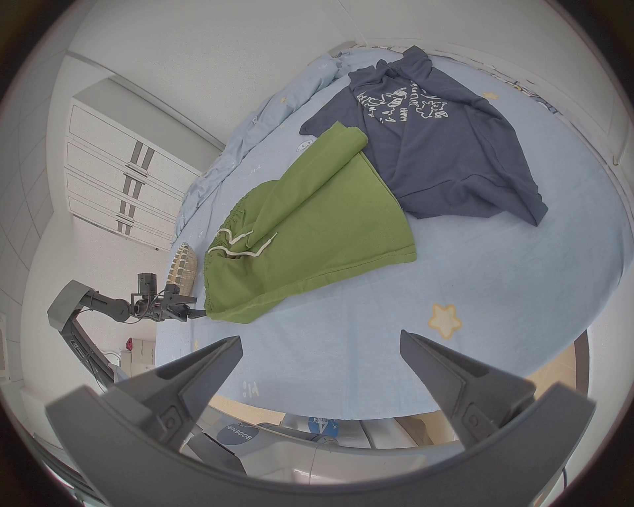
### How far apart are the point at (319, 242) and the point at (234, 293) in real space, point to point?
Around 203mm, point to point.

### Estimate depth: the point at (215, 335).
Approximately 371mm.

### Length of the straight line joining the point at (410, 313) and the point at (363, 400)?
Estimated: 118mm.

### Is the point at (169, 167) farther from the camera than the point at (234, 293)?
Yep

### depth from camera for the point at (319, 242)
Roughly 271mm from the viewpoint.

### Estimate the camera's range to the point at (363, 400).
Looks like 159mm.

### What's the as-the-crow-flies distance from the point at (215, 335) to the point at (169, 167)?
approx 1538mm

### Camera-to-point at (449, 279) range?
Its depth is about 154mm.

